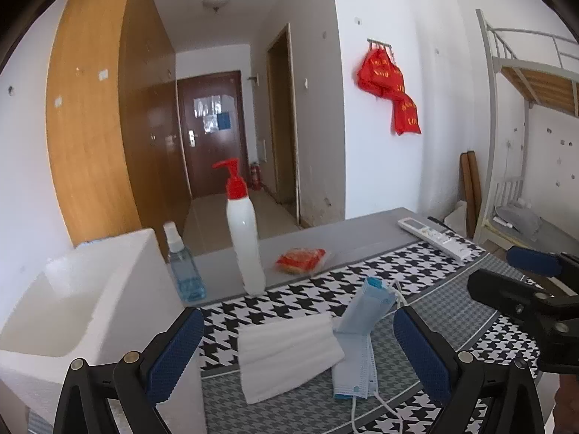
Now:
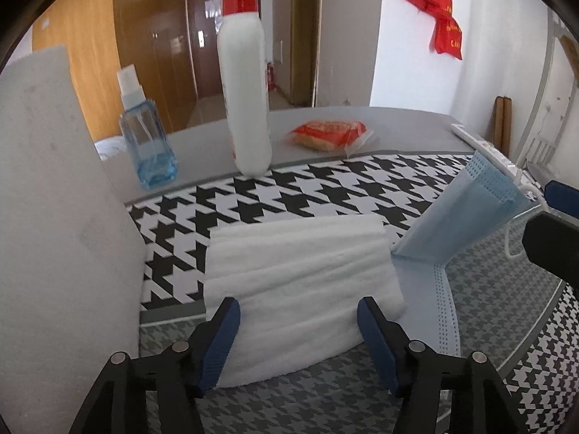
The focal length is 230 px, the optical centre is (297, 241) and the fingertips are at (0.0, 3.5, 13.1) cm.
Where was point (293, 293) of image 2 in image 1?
[282, 355]
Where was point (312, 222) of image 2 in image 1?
[291, 321]
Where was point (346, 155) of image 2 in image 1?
[311, 275]
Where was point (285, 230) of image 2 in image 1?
[277, 327]
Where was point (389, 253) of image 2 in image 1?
[332, 332]
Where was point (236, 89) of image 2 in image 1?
[241, 248]
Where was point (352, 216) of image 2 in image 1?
[313, 315]
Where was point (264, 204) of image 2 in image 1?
[264, 313]
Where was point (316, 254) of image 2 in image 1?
[294, 337]
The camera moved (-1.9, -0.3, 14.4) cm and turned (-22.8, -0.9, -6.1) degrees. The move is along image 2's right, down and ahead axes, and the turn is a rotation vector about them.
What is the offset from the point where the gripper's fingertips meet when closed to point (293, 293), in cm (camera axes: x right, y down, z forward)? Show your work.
Same point in image 1: (282, 355)
Lens distortion: too large to triangulate
Estimated depth: about 12.3 cm
Right of the camera = (x - centre x) * depth / focal length = (293 - 297) * 12.3 / 230 = -0.2 cm
Down from the camera = (y - centre y) * depth / focal length = (293 - 241) * 12.3 / 230 = 2.8 cm
From the fingertips = (right, down, depth) - fingertips = (-0.2, 2.8, 12.3) - (0.0, 3.5, 13.1) = (-0.2, -0.7, -0.8) cm
Between the fingers? yes
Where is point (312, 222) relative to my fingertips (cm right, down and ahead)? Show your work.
Same point in image 1: (291, 321)
Lens distortion: too large to triangulate
Estimated depth: about 15.6 cm
Right of the camera = (x - centre x) * depth / focal length = (312 - 297) * 15.6 / 230 = 1.0 cm
Down from the camera = (y - centre y) * depth / focal length = (222 - 241) * 15.6 / 230 = -1.3 cm
From the fingertips = (right, down, depth) - fingertips = (1.0, -1.3, 15.6) - (0.0, 3.5, 13.1) = (1.0, -4.8, 2.5) cm
Between the fingers? no
